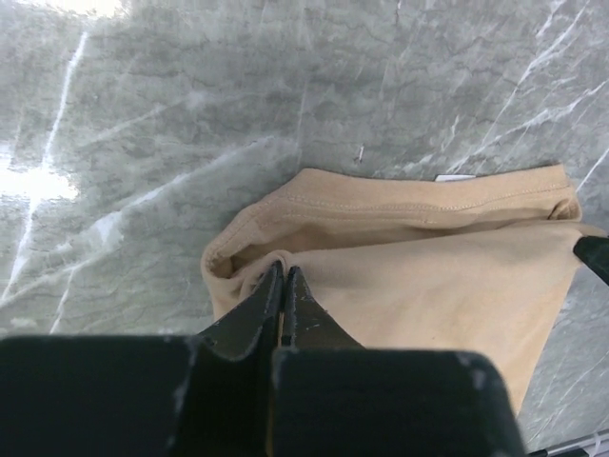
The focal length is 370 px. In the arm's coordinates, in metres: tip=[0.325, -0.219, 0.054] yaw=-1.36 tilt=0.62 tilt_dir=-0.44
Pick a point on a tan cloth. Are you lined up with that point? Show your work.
Tan cloth: at (415, 264)
Where the gripper would land if it went straight down: (264, 244)
Offset right in the picture: about 0.081 m
Offset up in the picture: about -0.020 m
Picture right, in the arm's axes = (cos(yaw), sin(yaw)) = (cos(-1.36), sin(-1.36)) = (0.209, -0.978)
Picture up, in the arm's axes = (-sin(yaw), cos(yaw)) = (0.978, 0.209)
Move = offset right * picture right + offset up * picture up = 0.081 * (0.209, -0.978) + (-0.020) * (0.978, 0.209) = (-0.003, -0.083) m
New position = tip + move = (0.325, -0.219) + (-0.003, -0.083) = (0.322, -0.302) m
Distance to move = sqrt((-0.003)^2 + (-0.083)^2) = 0.083 m
Lined up (within 0.02 m)? 0.083 >= 0.02, so no
